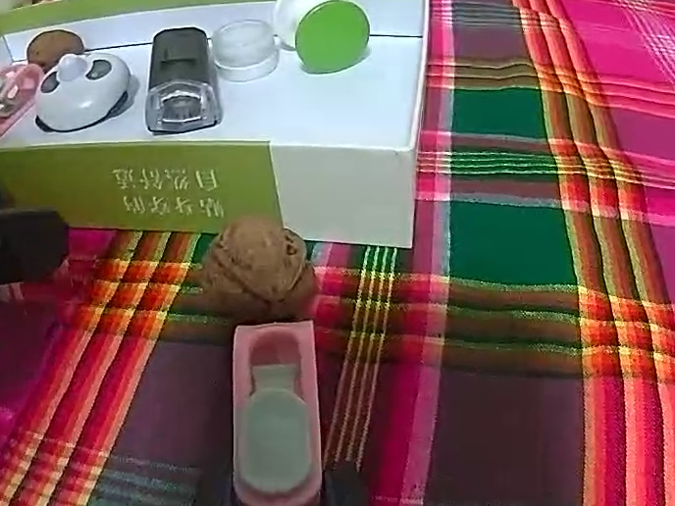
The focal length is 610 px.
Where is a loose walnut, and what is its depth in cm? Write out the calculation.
Location: (259, 268)
Endpoints: (194, 273), (312, 266)
Span in pixels = sqrt((312 - 194)^2 + (273 - 266)^2) = 118 px
Real span ≈ 2.9 cm
Depth = focal length * real span / span in pixels = 610 * 2.9 / 118 = 15.0 cm
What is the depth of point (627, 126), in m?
0.198
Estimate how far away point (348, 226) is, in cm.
16.9
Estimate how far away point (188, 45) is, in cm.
23.4
